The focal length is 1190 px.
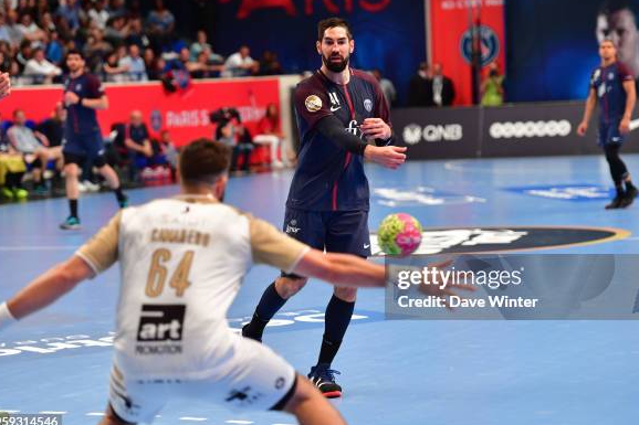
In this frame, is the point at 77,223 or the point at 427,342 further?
the point at 77,223

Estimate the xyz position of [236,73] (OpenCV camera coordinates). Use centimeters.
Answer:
(-193, -322, 2741)

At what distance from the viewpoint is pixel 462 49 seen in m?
31.2

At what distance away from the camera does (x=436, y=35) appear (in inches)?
1241

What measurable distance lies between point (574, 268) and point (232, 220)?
6608 millimetres

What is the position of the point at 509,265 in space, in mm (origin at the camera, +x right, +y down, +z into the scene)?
(1747, 489, 10916)

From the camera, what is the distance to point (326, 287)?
34.8 ft

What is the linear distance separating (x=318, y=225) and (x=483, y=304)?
2.29 metres

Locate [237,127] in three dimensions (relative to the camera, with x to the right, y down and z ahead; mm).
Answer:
(-1787, -1847, 25725)

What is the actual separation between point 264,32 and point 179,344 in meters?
29.2

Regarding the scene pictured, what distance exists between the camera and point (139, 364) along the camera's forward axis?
4.32 metres

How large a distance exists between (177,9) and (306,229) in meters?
26.7

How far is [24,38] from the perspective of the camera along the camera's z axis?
948 inches

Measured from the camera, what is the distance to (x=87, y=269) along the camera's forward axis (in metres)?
4.44

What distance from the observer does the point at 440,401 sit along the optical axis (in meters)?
6.60

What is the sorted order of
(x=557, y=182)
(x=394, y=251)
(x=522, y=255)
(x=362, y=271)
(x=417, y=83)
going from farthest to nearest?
(x=417, y=83) → (x=557, y=182) → (x=522, y=255) → (x=394, y=251) → (x=362, y=271)

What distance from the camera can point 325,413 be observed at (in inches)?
177

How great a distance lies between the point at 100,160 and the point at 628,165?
10.6m

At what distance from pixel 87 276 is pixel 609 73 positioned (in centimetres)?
1232

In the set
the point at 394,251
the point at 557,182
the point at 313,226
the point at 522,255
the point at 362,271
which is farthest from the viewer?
the point at 557,182

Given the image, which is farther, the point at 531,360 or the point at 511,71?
the point at 511,71

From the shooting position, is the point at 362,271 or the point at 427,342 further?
the point at 427,342

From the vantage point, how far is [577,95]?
101 ft
